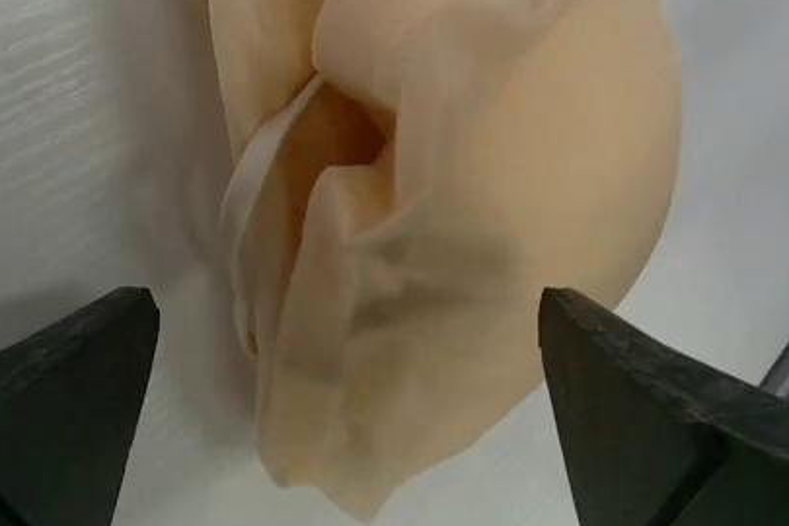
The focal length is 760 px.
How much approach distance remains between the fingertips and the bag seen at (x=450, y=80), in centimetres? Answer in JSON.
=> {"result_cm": 1.9}
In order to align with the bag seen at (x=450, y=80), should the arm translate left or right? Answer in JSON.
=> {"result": "right"}
